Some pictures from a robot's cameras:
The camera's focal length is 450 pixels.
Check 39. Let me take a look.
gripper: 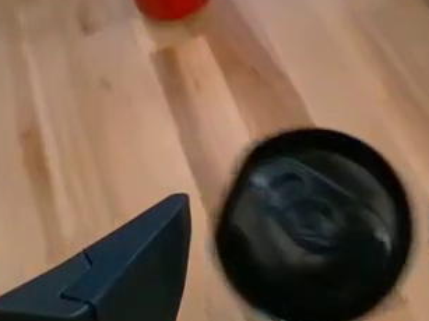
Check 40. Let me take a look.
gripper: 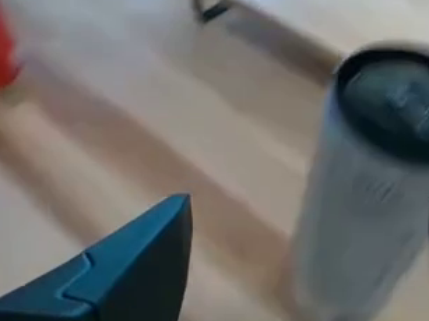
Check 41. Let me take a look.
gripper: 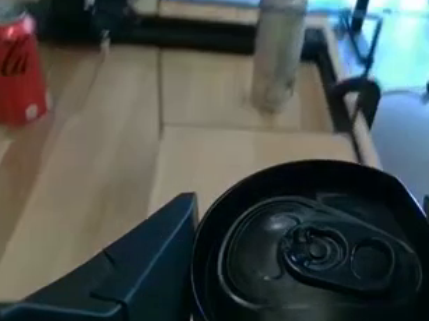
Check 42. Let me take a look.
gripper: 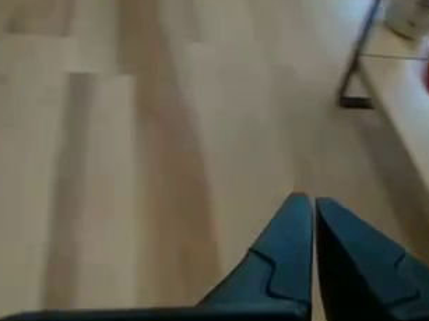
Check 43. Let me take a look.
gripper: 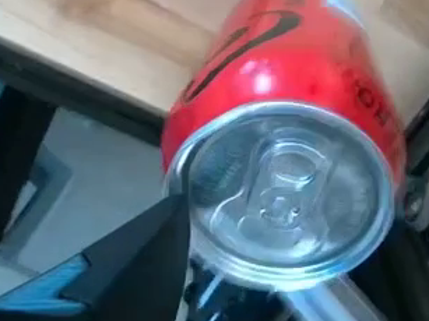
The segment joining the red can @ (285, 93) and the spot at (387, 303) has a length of 5 inches.
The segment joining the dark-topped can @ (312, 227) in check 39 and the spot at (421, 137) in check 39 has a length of 8 inches.
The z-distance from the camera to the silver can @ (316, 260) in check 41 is 4 inches.
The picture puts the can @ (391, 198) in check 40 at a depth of 5 inches.
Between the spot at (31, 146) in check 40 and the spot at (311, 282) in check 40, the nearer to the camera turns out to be the spot at (311, 282) in check 40.
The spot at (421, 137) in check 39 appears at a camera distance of 11 inches.
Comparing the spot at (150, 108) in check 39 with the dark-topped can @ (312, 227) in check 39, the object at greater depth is the spot at (150, 108) in check 39.
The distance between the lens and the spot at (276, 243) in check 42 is 3 inches.
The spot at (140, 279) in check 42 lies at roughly 9 inches from the camera.
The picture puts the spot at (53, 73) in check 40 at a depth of 15 inches.
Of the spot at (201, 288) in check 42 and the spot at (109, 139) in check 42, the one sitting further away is the spot at (109, 139) in check 42.
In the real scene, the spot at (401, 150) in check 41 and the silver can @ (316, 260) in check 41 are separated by 77 inches, point to point.
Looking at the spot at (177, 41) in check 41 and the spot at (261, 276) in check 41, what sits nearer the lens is the spot at (261, 276) in check 41.
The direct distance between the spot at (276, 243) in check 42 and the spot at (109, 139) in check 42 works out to 9 inches.
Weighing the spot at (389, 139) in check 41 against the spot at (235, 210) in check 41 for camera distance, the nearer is the spot at (235, 210) in check 41.
